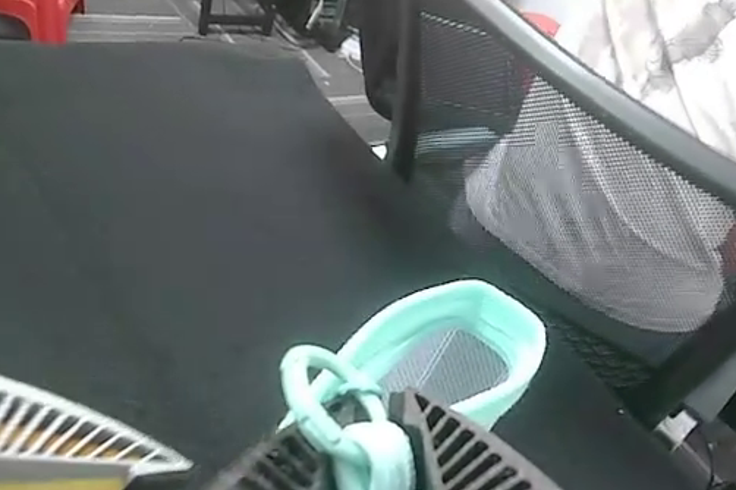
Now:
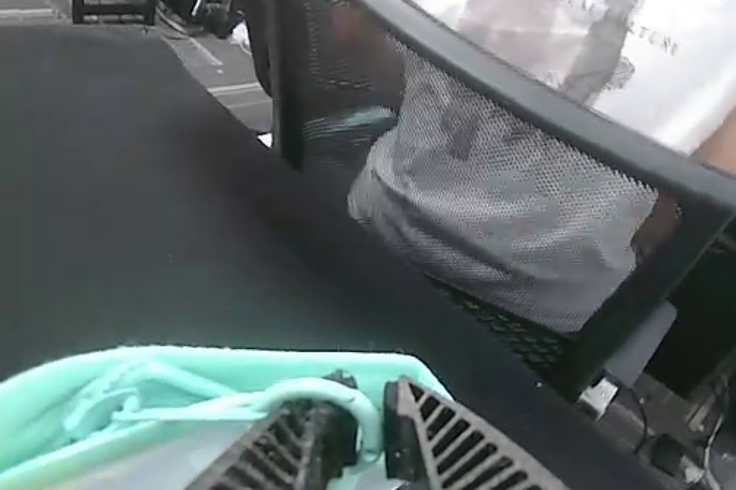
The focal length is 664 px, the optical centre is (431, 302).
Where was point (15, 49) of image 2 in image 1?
[173, 58]
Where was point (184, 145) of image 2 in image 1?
[311, 157]
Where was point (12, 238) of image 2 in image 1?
[167, 226]
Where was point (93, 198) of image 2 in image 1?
[234, 198]
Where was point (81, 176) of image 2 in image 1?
[225, 177]
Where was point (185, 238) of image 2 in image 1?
[309, 240]
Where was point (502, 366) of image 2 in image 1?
[584, 388]
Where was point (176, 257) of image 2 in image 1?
[300, 256]
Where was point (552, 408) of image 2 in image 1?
[629, 434]
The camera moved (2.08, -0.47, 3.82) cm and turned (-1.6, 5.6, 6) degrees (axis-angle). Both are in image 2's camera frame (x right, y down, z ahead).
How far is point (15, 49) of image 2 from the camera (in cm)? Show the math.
In image 1: (173, 58)
Lens distortion: small
With the camera's turn undone = (173, 58) rotated by (1.6, -5.6, -6) degrees = (65, 58)
Parallax in x = 65 − 15 = 50 px
Pixels from centre = 65 − 431 = -366 px
Depth = (focal length × move right − pixels from centre × move ahead) / parallax = (664 × 2.08 − (-366) × 3.82) / 50 = (1381.12 − (-1398.12)) / 50 = 2779.24 / 50 = 55.6 cm
